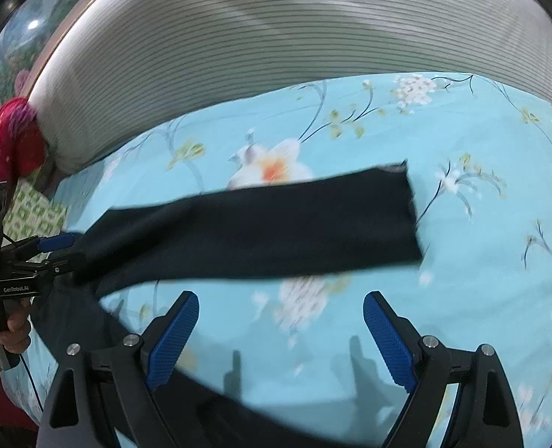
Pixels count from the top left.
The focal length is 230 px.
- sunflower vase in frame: nope
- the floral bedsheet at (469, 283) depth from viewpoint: 5.7 inches
